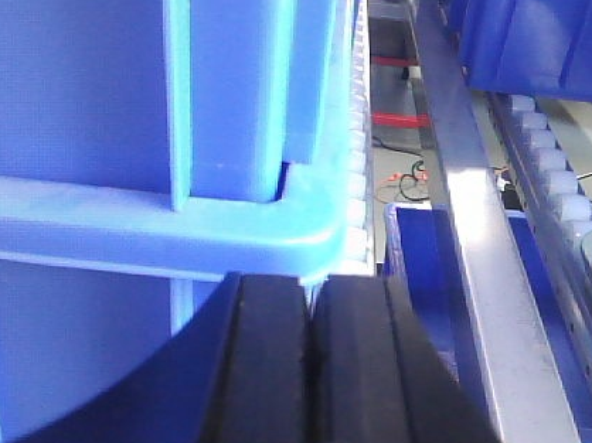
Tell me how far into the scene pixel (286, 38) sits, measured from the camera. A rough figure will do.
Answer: 7 in.
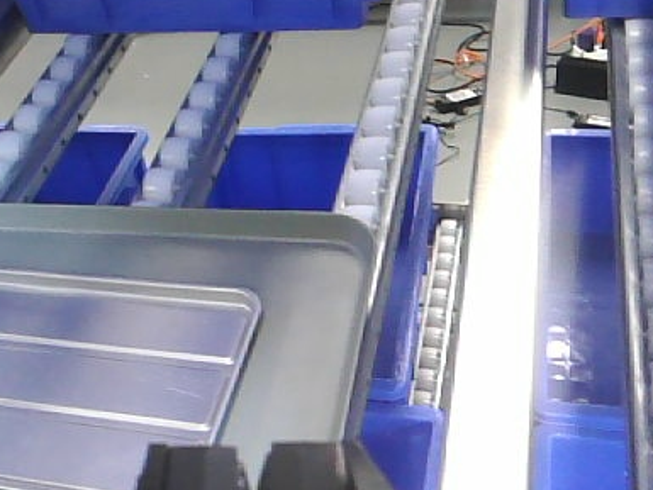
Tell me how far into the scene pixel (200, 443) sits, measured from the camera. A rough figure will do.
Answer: 15 in.
